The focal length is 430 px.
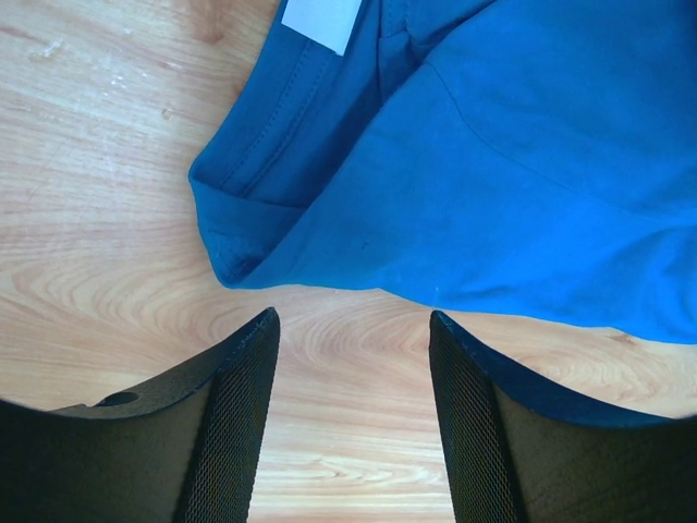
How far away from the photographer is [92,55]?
13.1 cm

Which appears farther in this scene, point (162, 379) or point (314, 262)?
point (314, 262)

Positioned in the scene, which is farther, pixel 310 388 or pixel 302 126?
pixel 310 388

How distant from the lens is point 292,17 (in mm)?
135

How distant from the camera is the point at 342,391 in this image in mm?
215

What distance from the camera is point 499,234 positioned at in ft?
0.604

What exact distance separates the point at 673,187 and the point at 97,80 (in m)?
0.237

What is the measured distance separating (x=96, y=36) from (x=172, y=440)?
12.8cm

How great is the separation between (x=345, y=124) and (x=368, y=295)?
0.253 ft

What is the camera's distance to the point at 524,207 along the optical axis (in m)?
0.181

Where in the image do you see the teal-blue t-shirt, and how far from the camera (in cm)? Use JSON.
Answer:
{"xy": [523, 163], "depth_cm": 17.1}

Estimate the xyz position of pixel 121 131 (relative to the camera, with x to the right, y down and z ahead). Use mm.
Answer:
(-79, -45, 141)

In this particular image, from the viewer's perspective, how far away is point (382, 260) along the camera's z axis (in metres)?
0.169

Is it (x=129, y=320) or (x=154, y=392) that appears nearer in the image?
(x=154, y=392)

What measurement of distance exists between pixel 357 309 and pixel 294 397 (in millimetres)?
55

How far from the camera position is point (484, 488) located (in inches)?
3.33

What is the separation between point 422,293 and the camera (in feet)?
0.620

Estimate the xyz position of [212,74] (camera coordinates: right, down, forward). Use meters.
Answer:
(-0.048, -0.064, 0.142)
